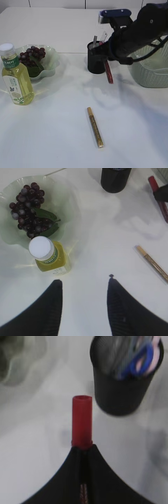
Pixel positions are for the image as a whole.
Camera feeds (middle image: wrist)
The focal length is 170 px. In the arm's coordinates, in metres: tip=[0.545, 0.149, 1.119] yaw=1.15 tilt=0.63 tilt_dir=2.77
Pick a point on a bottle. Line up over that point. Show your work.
Bottle: at (48, 256)
Going straight down, the gripper lands at: (87, 291)
Gap right in the picture: about -0.067 m
Gap up in the picture: about 0.057 m
Picture right, in the arm's axes = (cos(yaw), sin(yaw)) = (cos(1.15), sin(1.15)) = (0.408, 0.913)
Picture up, in the arm's axes = (-sin(yaw), cos(yaw)) = (-0.913, 0.408)
Move = gap right * picture right + gap up * picture up = -0.067 * (0.408, 0.913) + 0.057 * (-0.913, 0.408) = (-0.079, -0.038) m
Goal = tip + move = (0.545, 0.149) + (-0.079, -0.038) = (0.466, 0.111) m
Distance to move = sqrt((-0.079)^2 + (-0.038)^2) = 0.088 m
Lined up already (within 0.02 m)? 0.088 >= 0.02, so no
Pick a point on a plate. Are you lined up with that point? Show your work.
Plate: at (1, 227)
Going straight down, the gripper lands at: (87, 291)
Gap right in the picture: about -0.231 m
Gap up in the picture: about 0.166 m
Picture right, in the arm's axes = (cos(yaw), sin(yaw)) = (cos(1.15), sin(1.15)) = (0.408, 0.913)
Picture up, in the arm's axes = (-sin(yaw), cos(yaw)) = (-0.913, 0.408)
Move = gap right * picture right + gap up * picture up = -0.231 * (0.408, 0.913) + 0.166 * (-0.913, 0.408) = (-0.246, -0.143) m
Goal = tip + move = (0.545, 0.149) + (-0.246, -0.143) = (0.299, 0.006) m
Distance to move = sqrt((-0.246)^2 + (-0.143)^2) = 0.285 m
Lined up (within 0.02 m)? 0.285 >= 0.02, so no
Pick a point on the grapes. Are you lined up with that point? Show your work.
Grapes: at (29, 208)
Going straight down, the gripper lands at: (87, 291)
Gap right in the picture: about -0.158 m
Gap up in the picture: about 0.216 m
Picture right, in the arm's axes = (cos(yaw), sin(yaw)) = (cos(1.15), sin(1.15)) = (0.408, 0.913)
Picture up, in the arm's axes = (-sin(yaw), cos(yaw)) = (-0.913, 0.408)
Move = gap right * picture right + gap up * picture up = -0.158 * (0.408, 0.913) + 0.216 * (-0.913, 0.408) = (-0.262, -0.056) m
Goal = tip + move = (0.545, 0.149) + (-0.262, -0.056) = (0.283, 0.093) m
Distance to move = sqrt((-0.262)^2 + (-0.056)^2) = 0.268 m
Lined up (within 0.02 m)? 0.268 >= 0.02, so no
